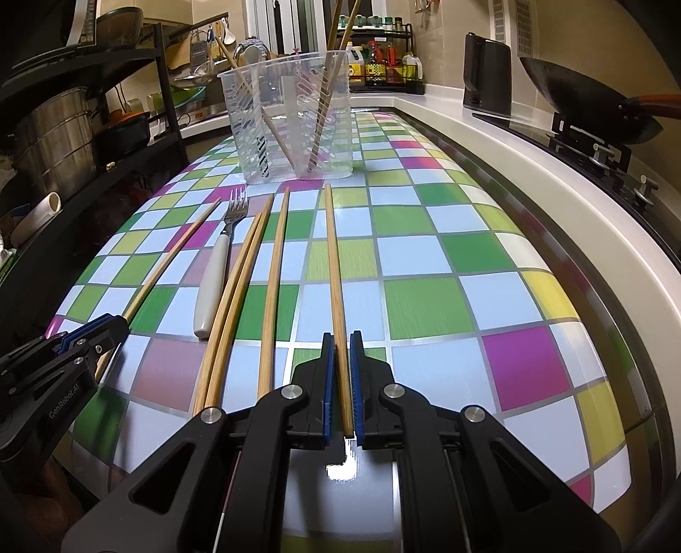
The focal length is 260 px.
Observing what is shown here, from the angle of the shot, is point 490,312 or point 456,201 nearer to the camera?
point 490,312

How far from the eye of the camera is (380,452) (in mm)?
91

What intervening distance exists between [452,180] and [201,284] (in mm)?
276

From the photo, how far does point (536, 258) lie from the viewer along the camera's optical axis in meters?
0.17

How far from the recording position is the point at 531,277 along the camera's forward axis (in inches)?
5.92

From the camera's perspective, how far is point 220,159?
418 millimetres

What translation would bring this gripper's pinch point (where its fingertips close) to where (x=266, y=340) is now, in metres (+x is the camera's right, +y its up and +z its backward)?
(-0.040, 0.004, -0.005)

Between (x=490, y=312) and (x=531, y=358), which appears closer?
(x=531, y=358)

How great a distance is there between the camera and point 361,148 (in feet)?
1.24

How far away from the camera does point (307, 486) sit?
8.2 cm

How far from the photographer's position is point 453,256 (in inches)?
6.84

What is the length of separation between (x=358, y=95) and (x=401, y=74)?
17.36 inches

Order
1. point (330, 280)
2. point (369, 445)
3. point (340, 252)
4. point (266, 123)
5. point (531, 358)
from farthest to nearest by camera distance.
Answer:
point (266, 123) → point (340, 252) → point (330, 280) → point (531, 358) → point (369, 445)

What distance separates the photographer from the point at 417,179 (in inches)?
10.76

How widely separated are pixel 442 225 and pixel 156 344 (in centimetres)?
23.3

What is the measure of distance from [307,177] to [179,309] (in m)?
0.21

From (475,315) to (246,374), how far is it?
130 millimetres

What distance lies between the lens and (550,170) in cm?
17.8

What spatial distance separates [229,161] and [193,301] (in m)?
0.35

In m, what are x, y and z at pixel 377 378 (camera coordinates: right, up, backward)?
(0.013, -0.034, -0.083)

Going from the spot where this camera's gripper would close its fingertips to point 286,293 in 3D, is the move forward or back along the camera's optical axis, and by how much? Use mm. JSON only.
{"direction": "forward", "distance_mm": 34}

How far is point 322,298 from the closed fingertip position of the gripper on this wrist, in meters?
0.04

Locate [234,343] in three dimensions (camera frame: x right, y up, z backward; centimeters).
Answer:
(-6.0, -3.6, -13.6)

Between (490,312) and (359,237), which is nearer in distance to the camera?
(490,312)

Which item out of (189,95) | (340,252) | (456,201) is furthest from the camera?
(189,95)

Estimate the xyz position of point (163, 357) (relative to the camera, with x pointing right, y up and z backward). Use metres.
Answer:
(-0.109, -0.049, -0.129)

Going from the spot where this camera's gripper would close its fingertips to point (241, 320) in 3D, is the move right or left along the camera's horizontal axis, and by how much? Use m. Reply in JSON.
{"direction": "left", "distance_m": 0.060}
